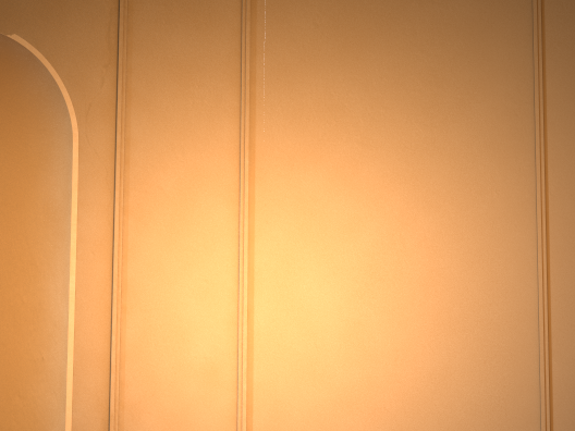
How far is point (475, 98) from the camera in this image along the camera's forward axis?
530 cm

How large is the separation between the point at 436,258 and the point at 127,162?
169 cm

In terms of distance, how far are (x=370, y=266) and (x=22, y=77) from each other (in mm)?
2059

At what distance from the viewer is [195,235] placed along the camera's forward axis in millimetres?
5050

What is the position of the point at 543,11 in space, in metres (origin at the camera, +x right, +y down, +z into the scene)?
(1.35, -1.07, 5.32)

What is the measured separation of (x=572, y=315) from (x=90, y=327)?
244 cm

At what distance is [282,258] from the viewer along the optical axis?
513 cm

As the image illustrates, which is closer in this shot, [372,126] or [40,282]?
[40,282]

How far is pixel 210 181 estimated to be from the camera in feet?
16.8

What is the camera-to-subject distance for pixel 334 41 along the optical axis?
5406 millimetres

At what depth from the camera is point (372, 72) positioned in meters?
5.38

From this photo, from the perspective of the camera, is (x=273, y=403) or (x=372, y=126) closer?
(x=273, y=403)

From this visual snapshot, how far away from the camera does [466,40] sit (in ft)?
17.6

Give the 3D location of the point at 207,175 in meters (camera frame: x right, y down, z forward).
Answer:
(-0.42, -0.21, 5.13)

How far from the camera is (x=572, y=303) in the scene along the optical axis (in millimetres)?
4964

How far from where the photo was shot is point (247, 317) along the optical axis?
5.03 m

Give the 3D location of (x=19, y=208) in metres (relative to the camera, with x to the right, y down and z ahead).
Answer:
(-1.41, -0.04, 5.05)

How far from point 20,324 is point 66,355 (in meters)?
0.40

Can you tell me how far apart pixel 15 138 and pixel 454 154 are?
7.64 ft

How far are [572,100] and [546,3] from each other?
553 mm

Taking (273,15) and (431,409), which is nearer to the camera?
(431,409)
